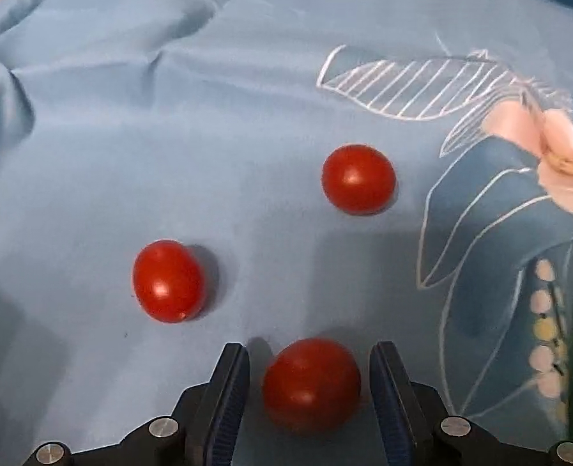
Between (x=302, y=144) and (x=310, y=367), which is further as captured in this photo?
(x=302, y=144)

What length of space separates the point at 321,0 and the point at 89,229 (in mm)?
226

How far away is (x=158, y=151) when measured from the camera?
0.179 meters

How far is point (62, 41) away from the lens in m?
0.209

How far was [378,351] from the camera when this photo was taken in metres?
0.109

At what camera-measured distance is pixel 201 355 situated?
0.425 feet

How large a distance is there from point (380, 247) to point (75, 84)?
183 mm

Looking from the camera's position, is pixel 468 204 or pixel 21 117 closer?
pixel 468 204

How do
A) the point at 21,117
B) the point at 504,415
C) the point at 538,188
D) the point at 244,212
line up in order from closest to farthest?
the point at 504,415 → the point at 538,188 → the point at 244,212 → the point at 21,117

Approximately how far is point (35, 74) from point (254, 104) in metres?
0.140

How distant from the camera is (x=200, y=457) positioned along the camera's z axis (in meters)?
0.070

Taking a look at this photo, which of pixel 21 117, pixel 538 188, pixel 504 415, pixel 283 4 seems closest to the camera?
pixel 504 415

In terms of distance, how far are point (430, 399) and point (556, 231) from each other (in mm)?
73

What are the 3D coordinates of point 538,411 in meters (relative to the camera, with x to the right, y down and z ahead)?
(0.069, 0.049, 0.084)

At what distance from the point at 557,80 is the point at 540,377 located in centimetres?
21.0

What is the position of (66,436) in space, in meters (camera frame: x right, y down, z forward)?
(-0.081, 0.071, 0.112)

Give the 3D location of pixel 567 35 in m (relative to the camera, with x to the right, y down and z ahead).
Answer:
(0.247, -0.183, 0.254)

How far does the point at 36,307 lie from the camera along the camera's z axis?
13.9cm

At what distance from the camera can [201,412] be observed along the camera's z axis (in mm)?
84

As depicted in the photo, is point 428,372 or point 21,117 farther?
point 21,117

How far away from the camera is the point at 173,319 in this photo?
128 millimetres

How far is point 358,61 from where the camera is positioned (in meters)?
0.167

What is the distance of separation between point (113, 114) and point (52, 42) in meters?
0.135
